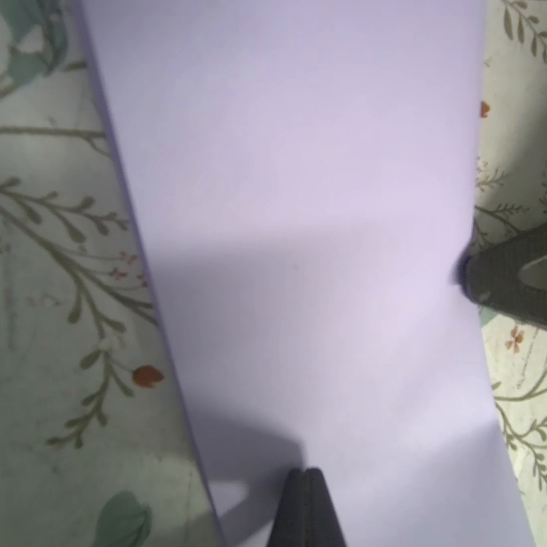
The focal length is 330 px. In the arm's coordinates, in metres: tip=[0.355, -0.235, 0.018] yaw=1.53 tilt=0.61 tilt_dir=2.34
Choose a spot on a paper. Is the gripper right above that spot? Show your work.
Paper: at (290, 116)
Where the gripper would land: (297, 477)
Gap right in the picture ≈ -0.009 m
Gap up in the picture ≈ 0.090 m
Picture right, in the arm's axes = (cos(yaw), sin(yaw)) = (cos(1.53), sin(1.53)) = (0.041, 0.999)
Picture up, in the arm's axes = (-sin(yaw), cos(yaw)) = (-0.999, 0.041)
Move = gap right × picture right + gap up × picture up = -0.009 × (0.041, 0.999) + 0.090 × (-0.999, 0.041) = (-0.090, -0.005) m
New position = tip + move = (0.355, -0.235) + (-0.090, -0.005) = (0.265, -0.240) m
Length of the move = √((-0.090)² + (-0.005)²) = 0.090 m
Lined up (within 0.02 m)? 0.090 ≥ 0.02, so no
